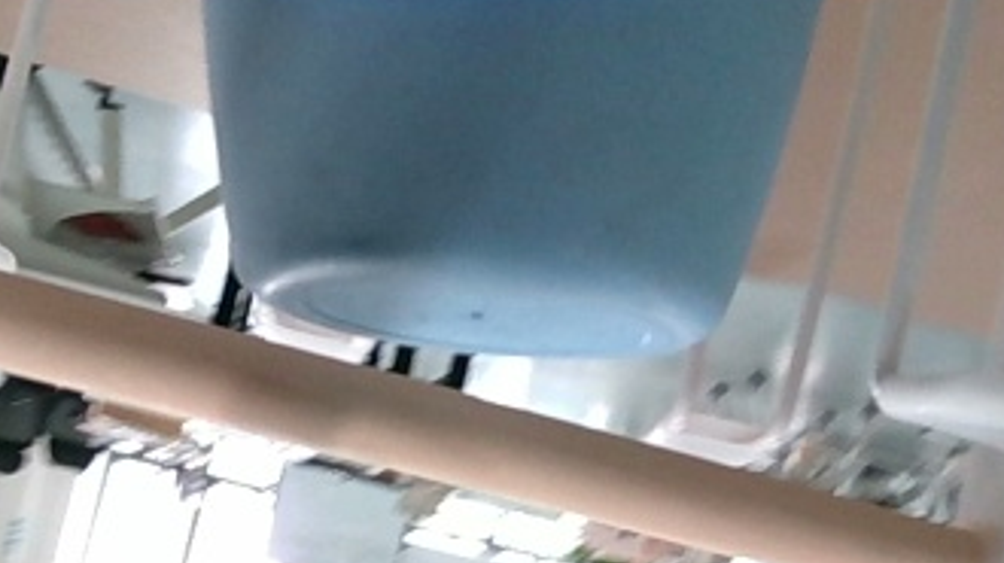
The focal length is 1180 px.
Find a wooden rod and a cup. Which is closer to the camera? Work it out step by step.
Wooden rod: at (95, 339), depth ≈ 16.1 cm
Cup: at (509, 16), depth ≈ 13.3 cm
Comparison: 13.3 < 16.1
Answer: cup
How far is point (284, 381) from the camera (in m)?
0.16
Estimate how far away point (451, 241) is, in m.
0.14
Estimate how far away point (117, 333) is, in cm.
16.1
